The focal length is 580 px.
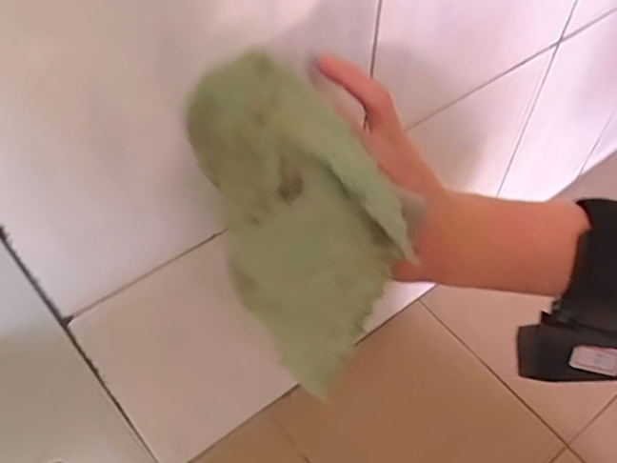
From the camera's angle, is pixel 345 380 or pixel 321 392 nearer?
pixel 321 392

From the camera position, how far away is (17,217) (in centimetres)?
23.5

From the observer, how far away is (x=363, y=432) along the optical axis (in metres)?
0.559

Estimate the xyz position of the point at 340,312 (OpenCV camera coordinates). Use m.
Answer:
(0.016, 0.040, 0.292)

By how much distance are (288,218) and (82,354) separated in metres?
0.150

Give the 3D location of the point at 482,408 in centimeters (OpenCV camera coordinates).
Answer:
(17.1, 17.4, 57.4)

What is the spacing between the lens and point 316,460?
54.1cm

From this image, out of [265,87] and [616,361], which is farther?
[616,361]

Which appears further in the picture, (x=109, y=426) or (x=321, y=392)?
(x=109, y=426)

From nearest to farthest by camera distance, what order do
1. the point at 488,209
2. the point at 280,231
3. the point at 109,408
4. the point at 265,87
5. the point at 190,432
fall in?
the point at 265,87
the point at 280,231
the point at 488,209
the point at 109,408
the point at 190,432

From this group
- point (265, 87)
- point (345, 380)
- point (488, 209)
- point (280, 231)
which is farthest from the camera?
point (345, 380)

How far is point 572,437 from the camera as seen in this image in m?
0.551

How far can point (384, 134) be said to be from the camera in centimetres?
28.1

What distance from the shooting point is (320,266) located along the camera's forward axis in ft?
0.933

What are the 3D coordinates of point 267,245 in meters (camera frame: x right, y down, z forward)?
(-0.020, 0.007, 0.280)

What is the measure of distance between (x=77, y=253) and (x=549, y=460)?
1.556 feet

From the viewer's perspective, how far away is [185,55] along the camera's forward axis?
0.234 metres

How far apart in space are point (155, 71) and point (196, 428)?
0.361 m

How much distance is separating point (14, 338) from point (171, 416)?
0.199 meters

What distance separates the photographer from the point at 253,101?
244 millimetres

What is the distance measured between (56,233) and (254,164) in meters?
0.091

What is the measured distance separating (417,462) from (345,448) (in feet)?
0.226

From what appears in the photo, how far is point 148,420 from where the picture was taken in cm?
43.0
